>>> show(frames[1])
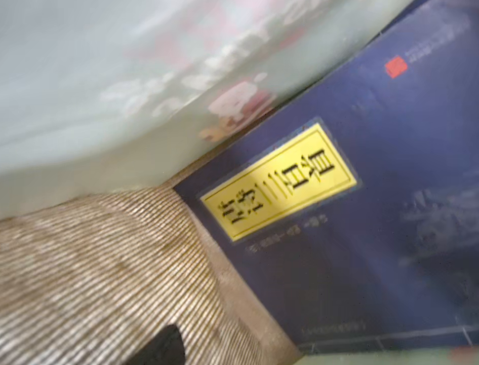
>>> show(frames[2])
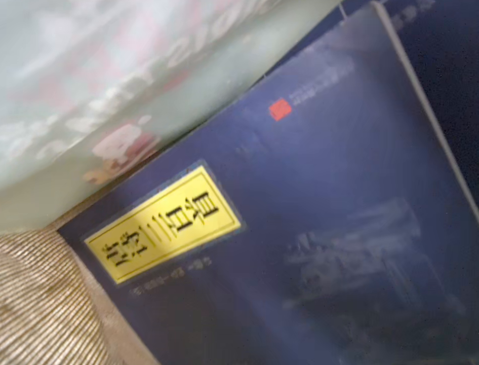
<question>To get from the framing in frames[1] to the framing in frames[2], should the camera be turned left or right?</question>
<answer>Right</answer>
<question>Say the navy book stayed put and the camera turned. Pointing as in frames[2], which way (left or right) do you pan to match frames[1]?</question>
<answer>Left</answer>
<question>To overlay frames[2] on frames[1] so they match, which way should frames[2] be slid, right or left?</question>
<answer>Right</answer>
